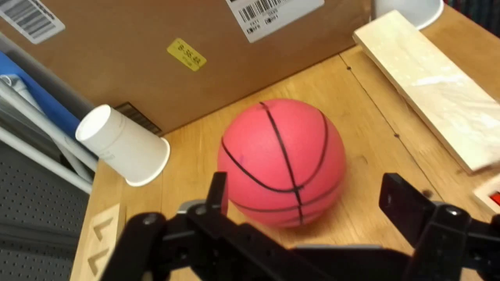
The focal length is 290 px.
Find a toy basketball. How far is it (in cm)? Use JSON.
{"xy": [282, 153], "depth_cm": 20.9}
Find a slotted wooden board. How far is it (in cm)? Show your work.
Location: (454, 105)
Edge pixels: (412, 107), (459, 68)
Apparent size = √((459 - 412)² + (107 - 68)²) = 61 px
Actual size ≈ 5.7 cm
Distance = focal length · actual size / apparent size = 290 · 5.7 / 61 = 27.1 cm
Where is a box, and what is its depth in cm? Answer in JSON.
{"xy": [172, 57], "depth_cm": 37.6}
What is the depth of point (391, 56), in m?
0.321
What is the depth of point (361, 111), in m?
0.337
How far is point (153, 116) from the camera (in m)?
0.453
